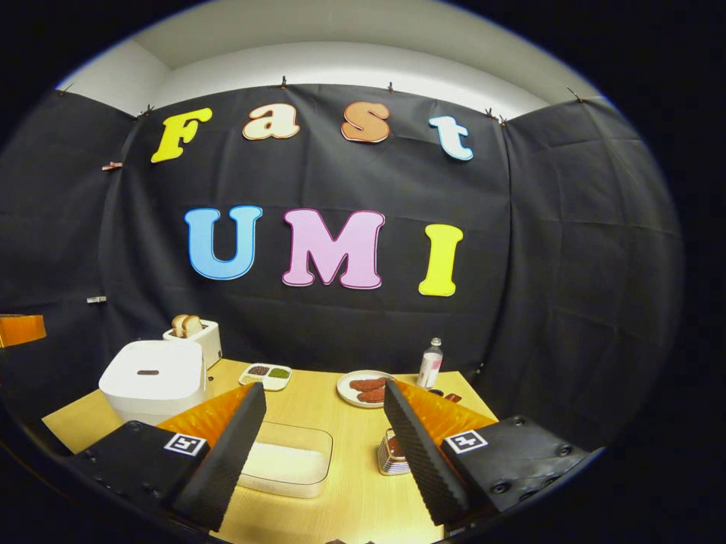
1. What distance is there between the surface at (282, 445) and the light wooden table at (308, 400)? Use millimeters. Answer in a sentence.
I get 206 millimeters.
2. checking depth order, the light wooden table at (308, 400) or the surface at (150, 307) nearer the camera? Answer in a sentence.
That's the light wooden table at (308, 400).
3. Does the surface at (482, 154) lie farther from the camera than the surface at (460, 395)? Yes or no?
Yes
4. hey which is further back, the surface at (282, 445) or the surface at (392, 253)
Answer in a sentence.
The surface at (392, 253) is the farther one.
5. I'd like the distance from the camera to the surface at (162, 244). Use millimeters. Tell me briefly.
Maybe 698 millimeters.
